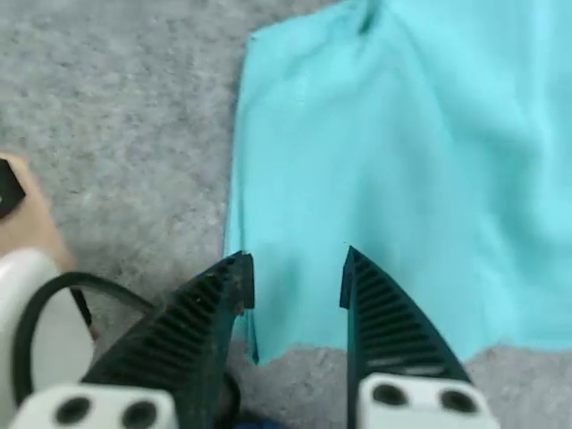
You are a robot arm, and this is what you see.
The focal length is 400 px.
Report the depth value at the surface at x=177, y=326.
Answer:
about 9.6 cm
Report the depth value at the surface at x=227, y=194.
Answer:
about 15.2 cm
Report the depth value at the surface at x=138, y=161.
Answer:
about 13.7 cm
Report the depth value at the surface at x=397, y=332.
Answer:
about 9.5 cm
Report the depth value at the surface at x=117, y=313.
Answer:
about 16.5 cm
Report the depth value at the surface at x=296, y=150.
Answer:
about 14.8 cm
How far off is the surface at x=530, y=349 from whoever took this picture?
Answer:
about 19.8 cm
